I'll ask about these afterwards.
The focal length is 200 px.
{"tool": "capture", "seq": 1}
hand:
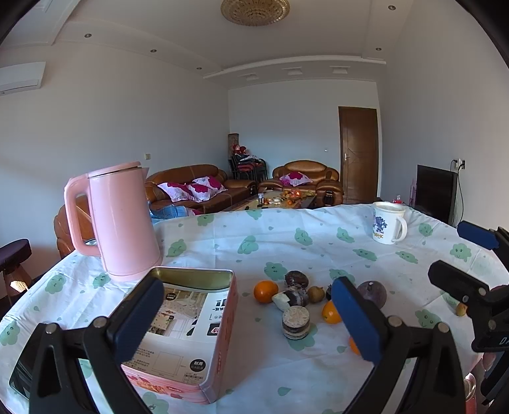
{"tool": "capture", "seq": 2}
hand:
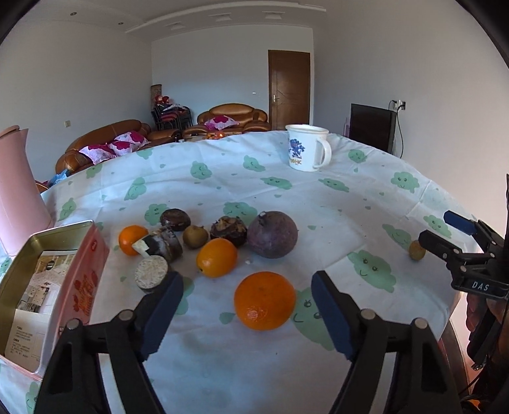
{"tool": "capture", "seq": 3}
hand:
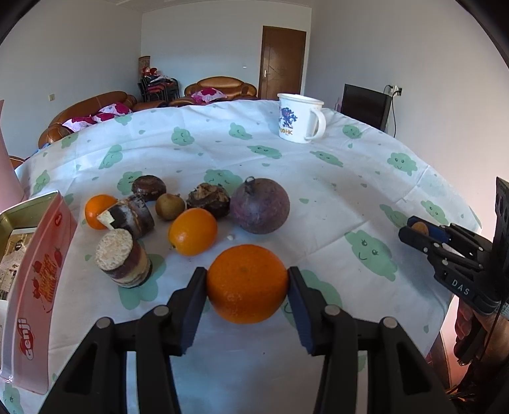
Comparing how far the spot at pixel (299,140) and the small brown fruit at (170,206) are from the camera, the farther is the spot at pixel (299,140).
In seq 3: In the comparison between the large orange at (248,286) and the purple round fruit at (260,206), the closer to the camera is the large orange.
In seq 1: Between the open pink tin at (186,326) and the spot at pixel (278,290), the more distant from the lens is the spot at pixel (278,290).
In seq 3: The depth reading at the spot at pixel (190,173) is 26.0 cm.
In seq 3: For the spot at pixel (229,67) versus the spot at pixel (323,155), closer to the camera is the spot at pixel (323,155).
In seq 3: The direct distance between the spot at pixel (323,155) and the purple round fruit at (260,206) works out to 25.8 cm.
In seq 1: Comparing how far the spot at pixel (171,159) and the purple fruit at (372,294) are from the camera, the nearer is the purple fruit at (372,294).
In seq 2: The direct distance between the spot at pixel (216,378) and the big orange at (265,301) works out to 6.8 cm.
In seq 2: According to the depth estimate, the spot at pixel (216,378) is 10.0 cm from the camera.
